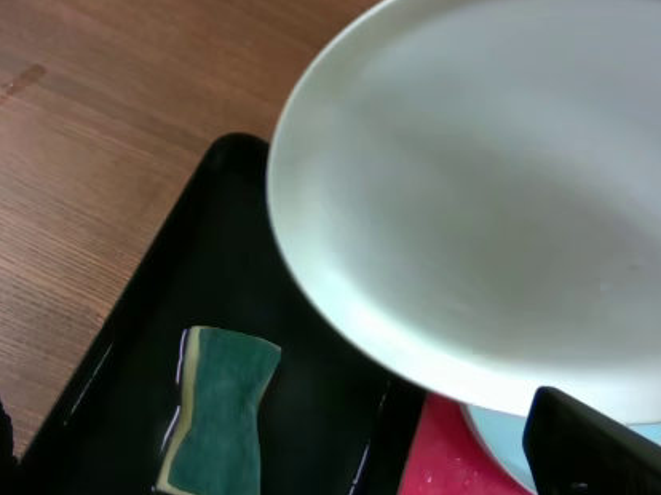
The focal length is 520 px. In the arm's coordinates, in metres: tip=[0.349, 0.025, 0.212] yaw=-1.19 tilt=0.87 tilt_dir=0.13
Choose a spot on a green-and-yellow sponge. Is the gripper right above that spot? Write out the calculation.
Green-and-yellow sponge: pixel (221, 417)
Spot straight below the gripper: (151, 432)
Offset right in the picture ≈ 0.035 m
Offset up in the picture ≈ 0.007 m
Picture right, in the arm's axes = (cos(yaw), sin(yaw)) = (cos(-1.19), sin(-1.19)) = (0.372, -0.928)
Picture up, in the arm's axes = (-sin(yaw), cos(yaw)) = (0.928, 0.372)
Move = offset right × picture right + offset up × picture up = 0.035 × (0.372, -0.928) + 0.007 × (0.928, 0.372) = (0.020, -0.030) m
New position = tip + move = (0.349, 0.025) + (0.020, -0.030) = (0.369, -0.005) m
Distance to move = √(0.020² + (-0.030)²) = 0.036 m
Lined up (within 0.02 m)? 0.036 ≥ 0.02, so no
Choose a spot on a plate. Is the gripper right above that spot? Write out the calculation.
Plate: pixel (524, 203)
Spot straight below the gripper: (151, 432)
Offset right in the picture ≈ 0.112 m
Offset up in the picture ≈ 0.078 m
Picture right, in the arm's axes = (cos(yaw), sin(yaw)) = (cos(-1.19), sin(-1.19)) = (0.372, -0.928)
Picture up, in the arm's axes = (-sin(yaw), cos(yaw)) = (0.928, 0.372)
Move = offset right × picture right + offset up × picture up = 0.112 × (0.372, -0.928) + 0.078 × (0.928, 0.372) = (0.114, -0.075) m
New position = tip + move = (0.349, 0.025) + (0.114, -0.075) = (0.463, -0.050) m
Distance to move = √(0.114² + (-0.075)²) = 0.136 m
Lined up (within 0.02 m)? 0.136 ≥ 0.02, so no
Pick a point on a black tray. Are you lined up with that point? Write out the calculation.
Black tray: pixel (123, 345)
Spot straight below the gripper: (151, 432)
Offset right in the picture ≈ -0.020 m
Offset up in the picture ≈ 0.047 m
Picture right, in the arm's axes = (cos(yaw), sin(yaw)) = (cos(-1.19), sin(-1.19)) = (0.372, -0.928)
Picture up, in the arm's axes = (-sin(yaw), cos(yaw)) = (0.928, 0.372)
Move = offset right × picture right + offset up × picture up = -0.020 × (0.372, -0.928) + 0.047 × (0.928, 0.372) = (0.036, 0.036) m
New position = tip + move = (0.349, 0.025) + (0.036, 0.036) = (0.385, 0.061) m
Distance to move = √(0.036² + 0.036²) = 0.051 m
Lined up (within 0.02 m)? 0.051 ≥ 0.02, so no
